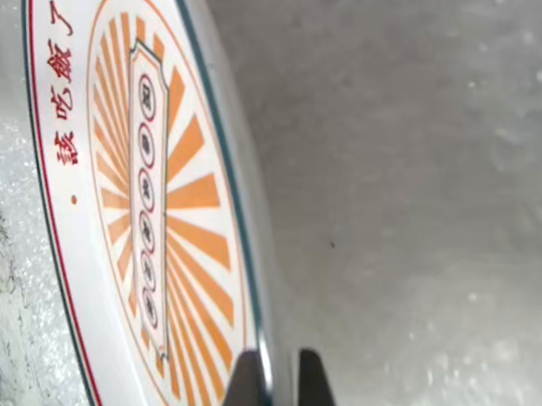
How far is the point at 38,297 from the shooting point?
350mm

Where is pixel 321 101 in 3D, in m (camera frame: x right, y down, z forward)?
(0.012, -0.023, 0.135)

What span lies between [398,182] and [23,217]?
277 millimetres

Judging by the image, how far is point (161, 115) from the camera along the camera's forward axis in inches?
5.57

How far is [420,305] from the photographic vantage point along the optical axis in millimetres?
128

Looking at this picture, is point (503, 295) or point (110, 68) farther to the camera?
point (110, 68)

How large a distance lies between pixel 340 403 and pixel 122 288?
0.275ft

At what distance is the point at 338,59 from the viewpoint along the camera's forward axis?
4.93 inches

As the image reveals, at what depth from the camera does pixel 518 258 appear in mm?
107

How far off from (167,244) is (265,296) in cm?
8.7

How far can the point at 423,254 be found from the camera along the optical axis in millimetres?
123

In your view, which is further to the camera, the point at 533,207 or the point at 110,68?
the point at 110,68

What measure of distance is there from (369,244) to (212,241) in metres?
0.04

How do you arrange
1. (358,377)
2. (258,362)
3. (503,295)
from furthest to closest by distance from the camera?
1. (358,377)
2. (503,295)
3. (258,362)

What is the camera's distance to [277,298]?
0.08m

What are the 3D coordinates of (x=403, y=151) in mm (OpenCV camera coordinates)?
(28, -11, 119)

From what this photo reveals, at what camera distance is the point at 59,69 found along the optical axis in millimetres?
193

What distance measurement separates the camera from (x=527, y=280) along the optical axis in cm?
10.7

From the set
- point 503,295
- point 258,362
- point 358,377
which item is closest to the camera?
point 258,362

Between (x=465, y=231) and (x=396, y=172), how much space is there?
18mm

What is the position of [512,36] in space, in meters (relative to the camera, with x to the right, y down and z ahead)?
(0.042, -0.027, 0.093)

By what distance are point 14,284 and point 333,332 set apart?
0.968ft
